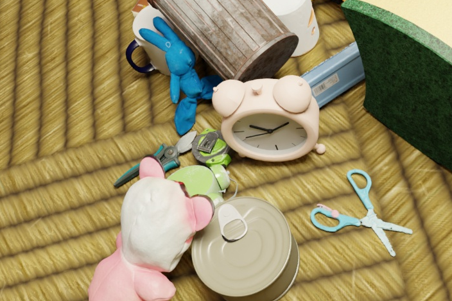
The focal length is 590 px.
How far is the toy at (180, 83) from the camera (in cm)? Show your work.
Edge pixels: (154, 17), (194, 123)
Actual span parallel to the image plane ≈ 17.1 cm
Span in pixels = √((194 − 154)² + (123 − 17)²) = 113 px
Distance = focal length × actual span / span in pixels = 590 × 17.1 / 113 = 89.3 cm
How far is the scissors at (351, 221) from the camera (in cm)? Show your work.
Edge pixels: (347, 171), (412, 232)
Actual span parallel to the image plane ≈ 11.9 cm
Span in pixels = √((412 − 347)² + (232 − 171)²) = 89 px
Distance = focal length × actual span / span in pixels = 590 × 11.9 / 89 = 78.9 cm
